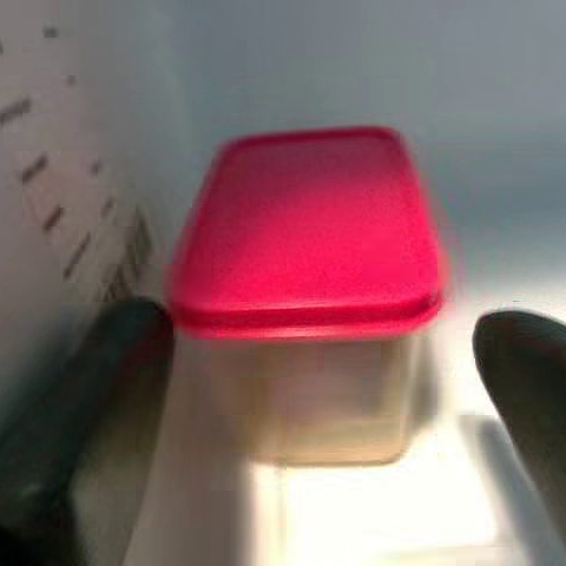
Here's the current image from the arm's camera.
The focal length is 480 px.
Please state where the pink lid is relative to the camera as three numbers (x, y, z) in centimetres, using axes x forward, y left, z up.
(9.8, -0.4, 0.9)
